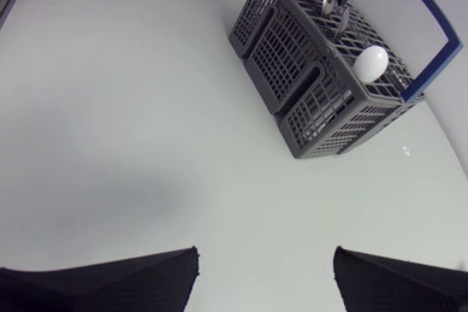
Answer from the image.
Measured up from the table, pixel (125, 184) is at 0.0 in.
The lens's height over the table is 8.7 in.
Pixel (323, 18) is 4.7 in above the table.
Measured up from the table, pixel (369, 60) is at 5.4 in.
